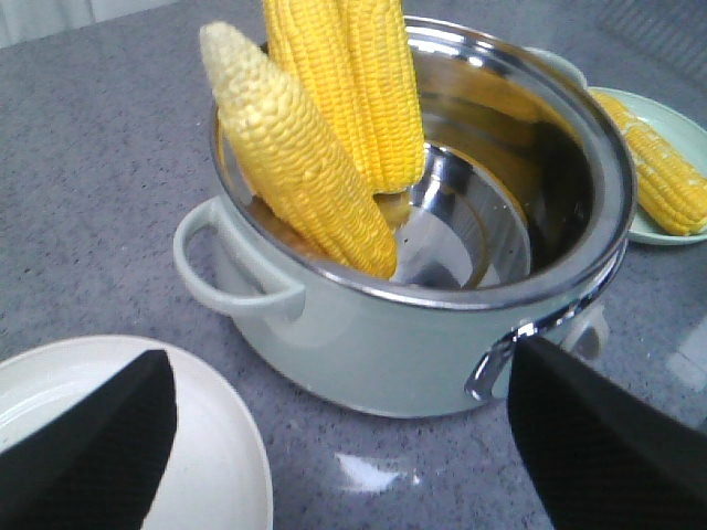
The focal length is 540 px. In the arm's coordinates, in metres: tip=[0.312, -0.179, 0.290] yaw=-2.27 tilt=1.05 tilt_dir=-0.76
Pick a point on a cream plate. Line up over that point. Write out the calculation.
Cream plate: at (214, 486)
Spot straight below the gripper: below the image
Error right in the image ≈ -0.041 m
Error up in the image ≈ 0.031 m
Image right, in the arm's axes = (cos(yaw), sin(yaw)) = (cos(-2.27), sin(-2.27)) = (-0.644, -0.765)
Image up, in the arm's axes = (-sin(yaw), cos(yaw)) = (0.765, -0.644)
Move = error right × image right + error up × image up = -0.041 × (-0.644, -0.765) + 0.031 × (0.765, -0.644) = (0.050, 0.011) m
Target = tip + move = (0.312, -0.179) + (0.050, 0.011) = (0.362, -0.168) m
Distance to move = √(0.050² + 0.011²) = 0.051 m
Lined up before moving (within 0.02 m)? 0.051 ≥ 0.02, so no
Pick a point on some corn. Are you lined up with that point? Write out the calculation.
Corn: at (295, 162)
Spot straight below the gripper: below the image
Error right in the image ≈ -0.013 m
Error up in the image ≈ 0.124 m
Image right, in the arm's axes = (cos(yaw), sin(yaw)) = (cos(-2.27), sin(-2.27)) = (-0.644, -0.765)
Image up, in the arm's axes = (-sin(yaw), cos(yaw)) = (0.765, -0.644)
Move = error right × image right + error up × image up = -0.013 × (-0.644, -0.765) + 0.124 × (0.765, -0.644) = (0.103, -0.070) m
Target = tip + move = (0.312, -0.179) + (0.103, -0.070) = (0.415, -0.249) m
Distance to move = √(0.103² + (-0.070)²) = 0.125 m
Lined up (within 0.02 m)? 0.125 ≥ 0.02, so no
